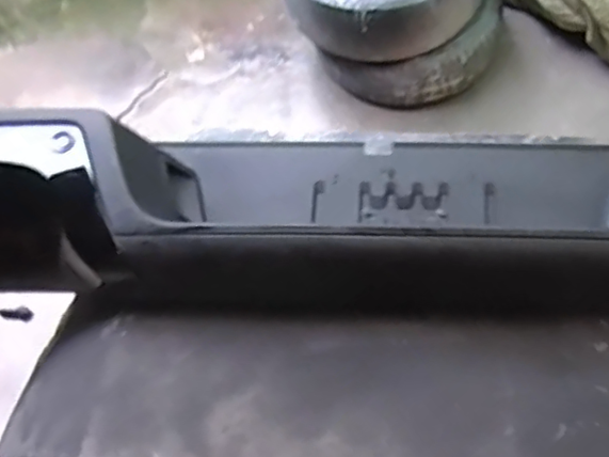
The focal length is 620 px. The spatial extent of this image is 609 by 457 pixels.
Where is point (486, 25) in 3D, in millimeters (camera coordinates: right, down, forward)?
(500, -554, 1644)

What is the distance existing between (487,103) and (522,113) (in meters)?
0.105

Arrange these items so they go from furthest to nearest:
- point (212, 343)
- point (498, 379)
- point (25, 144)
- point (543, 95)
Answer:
point (543, 95)
point (25, 144)
point (212, 343)
point (498, 379)

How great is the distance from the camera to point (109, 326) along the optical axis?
0.922m

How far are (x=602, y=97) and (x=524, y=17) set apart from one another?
32.7 cm

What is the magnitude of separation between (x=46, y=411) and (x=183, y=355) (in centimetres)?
21.1

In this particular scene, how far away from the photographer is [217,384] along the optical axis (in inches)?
32.83

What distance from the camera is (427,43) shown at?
1565 millimetres

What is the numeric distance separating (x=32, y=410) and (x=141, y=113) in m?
1.147

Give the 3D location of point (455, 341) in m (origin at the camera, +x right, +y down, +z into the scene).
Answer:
(0.209, 0.155, 0.817)

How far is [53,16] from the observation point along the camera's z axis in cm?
210.5

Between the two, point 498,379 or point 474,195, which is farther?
point 474,195

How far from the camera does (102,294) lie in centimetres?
98.4

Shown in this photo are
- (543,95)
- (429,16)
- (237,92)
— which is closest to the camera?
(429,16)

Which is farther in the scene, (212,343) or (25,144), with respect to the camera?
(25,144)

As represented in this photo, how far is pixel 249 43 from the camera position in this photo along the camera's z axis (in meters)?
1.961

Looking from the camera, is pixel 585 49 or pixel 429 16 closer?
pixel 429 16

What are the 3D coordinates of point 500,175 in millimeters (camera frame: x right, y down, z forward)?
(299, -81, 902)

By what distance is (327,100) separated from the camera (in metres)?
1.768

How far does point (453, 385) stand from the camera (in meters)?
0.791

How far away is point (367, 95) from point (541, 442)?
1.177 metres

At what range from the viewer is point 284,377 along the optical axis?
2.707 ft

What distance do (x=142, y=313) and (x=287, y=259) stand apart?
23.6 cm
